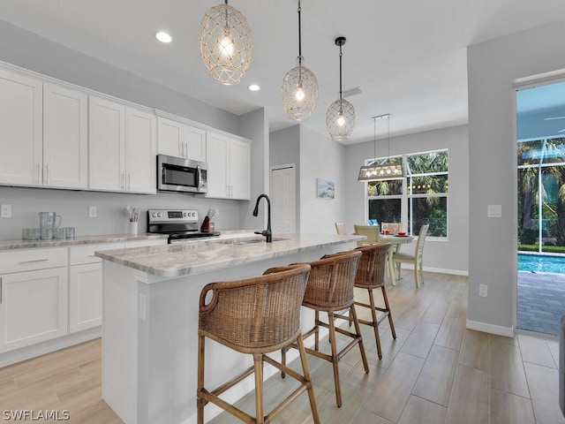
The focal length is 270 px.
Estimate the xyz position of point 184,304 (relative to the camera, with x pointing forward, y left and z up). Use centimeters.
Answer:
(146, 52, -49)

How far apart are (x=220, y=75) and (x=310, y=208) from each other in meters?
4.11

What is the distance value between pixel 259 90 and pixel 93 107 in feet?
6.70

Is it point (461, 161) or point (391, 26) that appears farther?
point (461, 161)

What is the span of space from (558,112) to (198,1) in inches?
135

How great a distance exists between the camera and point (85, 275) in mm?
2527

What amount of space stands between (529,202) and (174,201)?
416 centimetres

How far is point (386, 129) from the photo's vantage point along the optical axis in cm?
565

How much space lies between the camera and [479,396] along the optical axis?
175cm

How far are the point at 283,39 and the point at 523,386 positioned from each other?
345cm

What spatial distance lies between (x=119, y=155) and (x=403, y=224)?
538 centimetres

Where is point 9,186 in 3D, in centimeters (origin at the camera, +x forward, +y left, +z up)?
(252, 250, 23)

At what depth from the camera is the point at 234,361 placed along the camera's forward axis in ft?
5.65

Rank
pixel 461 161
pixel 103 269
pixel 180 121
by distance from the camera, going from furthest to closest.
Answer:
pixel 461 161, pixel 180 121, pixel 103 269

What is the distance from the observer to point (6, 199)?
2.51 metres

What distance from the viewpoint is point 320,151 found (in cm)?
599

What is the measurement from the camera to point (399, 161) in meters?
6.15

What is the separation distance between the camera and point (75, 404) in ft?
5.59

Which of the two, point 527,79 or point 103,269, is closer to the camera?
point 103,269

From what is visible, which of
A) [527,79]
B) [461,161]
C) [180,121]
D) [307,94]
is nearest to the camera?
[307,94]

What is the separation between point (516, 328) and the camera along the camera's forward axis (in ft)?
8.89

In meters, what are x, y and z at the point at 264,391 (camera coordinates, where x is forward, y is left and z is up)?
(1.80, 0.12, -1.18)
